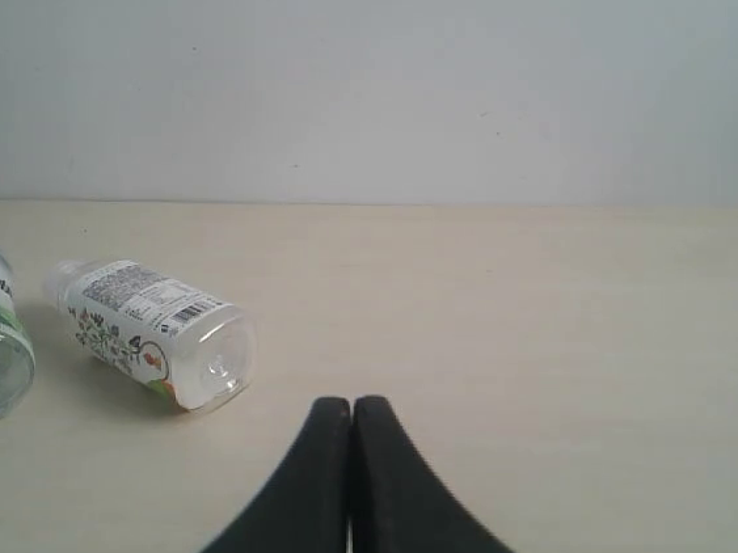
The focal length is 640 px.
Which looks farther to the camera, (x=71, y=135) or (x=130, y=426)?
(x=71, y=135)

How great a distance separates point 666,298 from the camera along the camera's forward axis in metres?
0.53

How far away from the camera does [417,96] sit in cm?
62.0

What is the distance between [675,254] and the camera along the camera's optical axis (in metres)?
0.59

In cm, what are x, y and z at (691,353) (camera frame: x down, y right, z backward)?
(5.4, 22.6, -46.6)

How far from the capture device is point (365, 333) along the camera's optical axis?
1.610 ft

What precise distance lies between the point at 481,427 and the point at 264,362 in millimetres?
160

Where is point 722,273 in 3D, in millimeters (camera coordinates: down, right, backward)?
(-3, 298, -560)

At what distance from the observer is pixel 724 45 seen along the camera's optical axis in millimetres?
578

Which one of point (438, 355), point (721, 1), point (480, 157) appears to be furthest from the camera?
point (480, 157)

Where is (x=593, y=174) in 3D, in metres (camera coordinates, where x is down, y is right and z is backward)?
(-0.102, 0.225, -0.658)

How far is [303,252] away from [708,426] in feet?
1.17

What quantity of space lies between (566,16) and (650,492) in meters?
0.40

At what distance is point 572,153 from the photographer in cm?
64.6

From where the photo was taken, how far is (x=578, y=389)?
1.418ft

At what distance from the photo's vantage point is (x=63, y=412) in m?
0.42

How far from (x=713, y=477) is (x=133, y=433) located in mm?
338

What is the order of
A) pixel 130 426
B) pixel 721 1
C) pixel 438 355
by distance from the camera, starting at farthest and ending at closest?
1. pixel 721 1
2. pixel 438 355
3. pixel 130 426

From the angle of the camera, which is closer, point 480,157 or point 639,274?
point 639,274

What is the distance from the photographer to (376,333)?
49.0cm

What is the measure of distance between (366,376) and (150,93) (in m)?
0.38

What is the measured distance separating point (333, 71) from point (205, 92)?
5.13 inches

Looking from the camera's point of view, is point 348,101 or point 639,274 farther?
point 348,101
